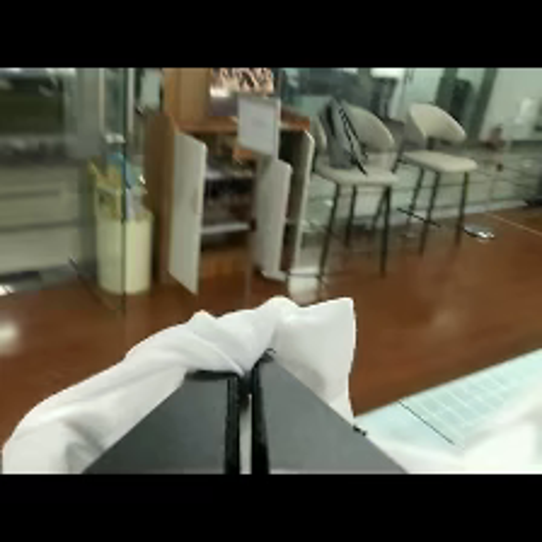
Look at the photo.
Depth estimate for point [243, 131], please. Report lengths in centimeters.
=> Around 249.5 centimeters
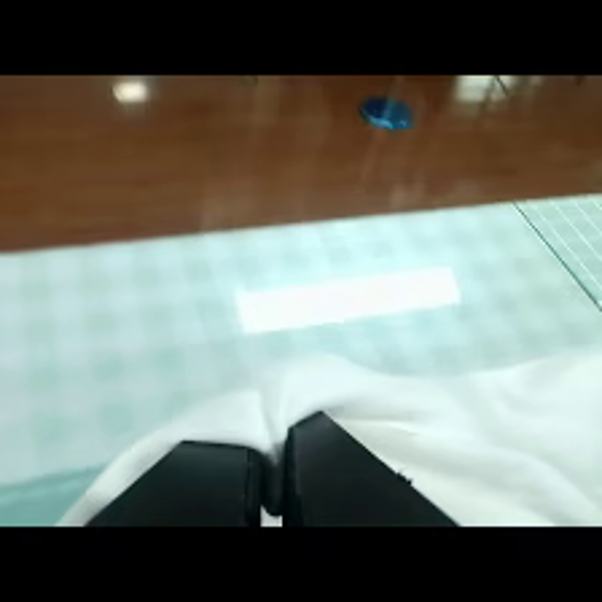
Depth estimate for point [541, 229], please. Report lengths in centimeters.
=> Around 116.2 centimeters
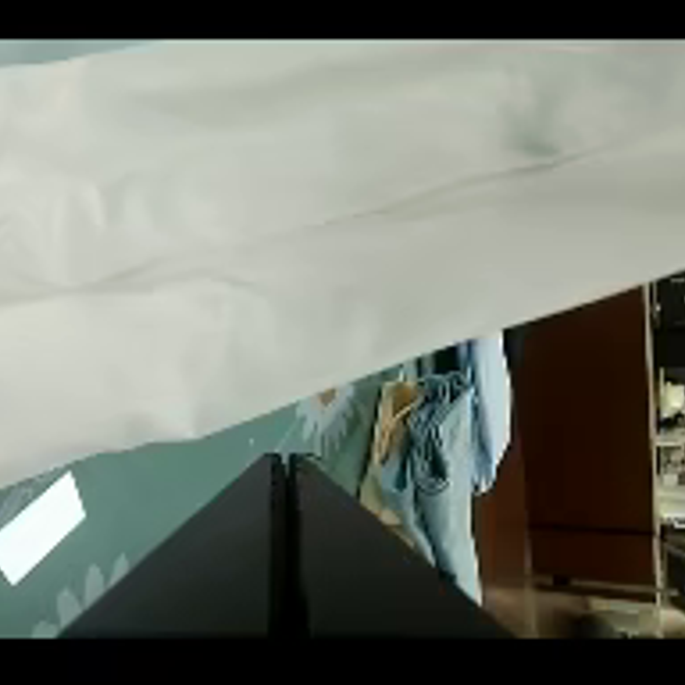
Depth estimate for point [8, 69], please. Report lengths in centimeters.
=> Around 34.9 centimeters
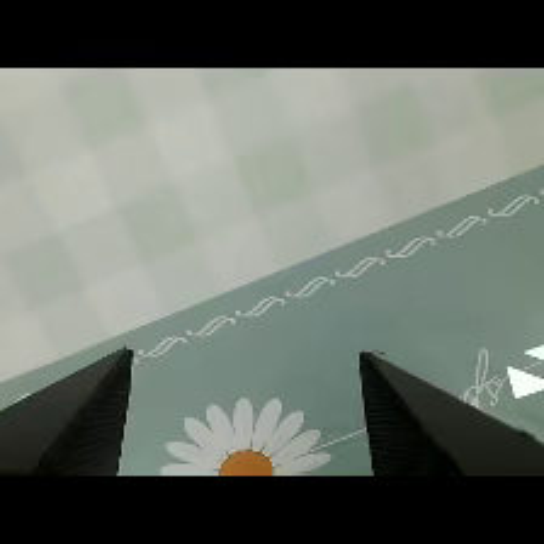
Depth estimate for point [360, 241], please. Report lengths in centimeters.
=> Around 37.4 centimeters
